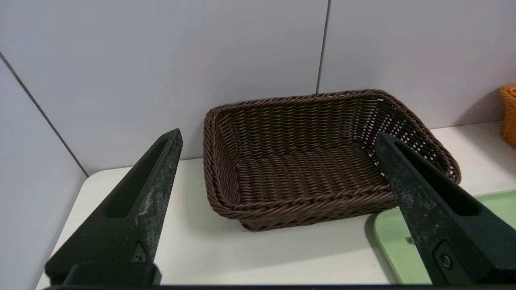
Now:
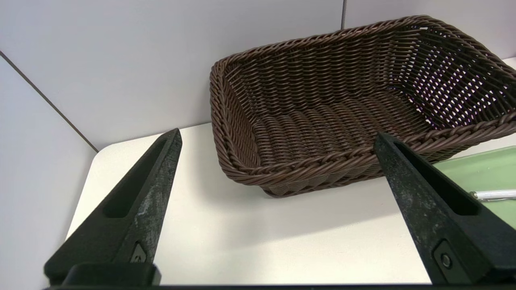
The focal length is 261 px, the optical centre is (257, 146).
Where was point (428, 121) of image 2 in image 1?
[382, 174]
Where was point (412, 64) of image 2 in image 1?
[371, 126]
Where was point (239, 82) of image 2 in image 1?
[228, 127]
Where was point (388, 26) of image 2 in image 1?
[353, 95]
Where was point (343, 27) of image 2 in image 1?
[318, 91]
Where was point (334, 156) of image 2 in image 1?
[301, 200]
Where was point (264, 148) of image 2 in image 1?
[244, 186]
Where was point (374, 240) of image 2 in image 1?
[332, 274]
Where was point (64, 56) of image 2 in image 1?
[78, 91]
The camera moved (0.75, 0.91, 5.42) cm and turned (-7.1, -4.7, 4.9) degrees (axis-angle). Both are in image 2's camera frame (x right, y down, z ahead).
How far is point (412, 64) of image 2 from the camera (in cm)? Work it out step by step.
Match in image 1: (371, 126)
Lens distortion: small
With the camera's turn undone = (371, 126) rotated by (7.1, 4.7, -4.9) degrees = (396, 80)
Shift in x = 396 - 412 = -16 px
Pixels from centre = 396 - 257 = 139 px
Depth = (focal length * move right - pixels from centre * move ahead) / shift = (261 * 0.75 - 139 * 5.42) / (-16) = (195.75 - 753.38) / (-16) = -557.63 / (-16) = 34.9 cm
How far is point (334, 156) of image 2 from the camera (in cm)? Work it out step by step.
Match in image 1: (301, 200)
Lens distortion: small
With the camera's turn undone = (301, 200) rotated by (7.1, 4.7, -4.9) degrees = (326, 163)
Shift in x = 326 - 334 = -8 px, too small to triangulate
Estimated depth ~ 22.1 cm
